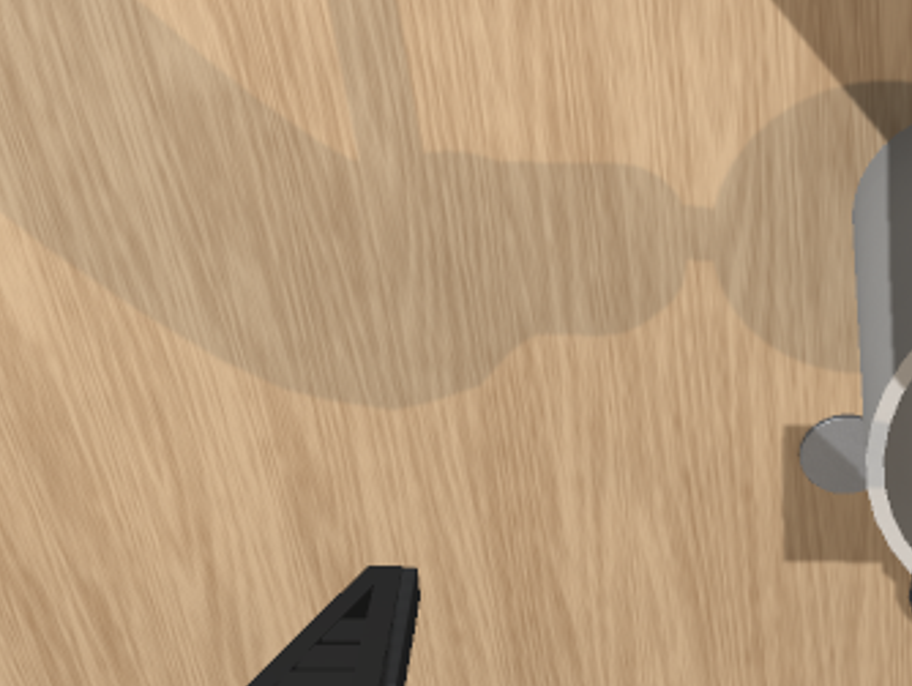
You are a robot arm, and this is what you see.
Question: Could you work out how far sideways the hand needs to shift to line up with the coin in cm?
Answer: 5.9 cm to the right.

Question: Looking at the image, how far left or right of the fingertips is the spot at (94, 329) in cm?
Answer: 14.8 cm to the left.

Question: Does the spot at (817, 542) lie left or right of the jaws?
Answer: Right.

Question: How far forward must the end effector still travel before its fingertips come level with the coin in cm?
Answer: ~13.9 cm.

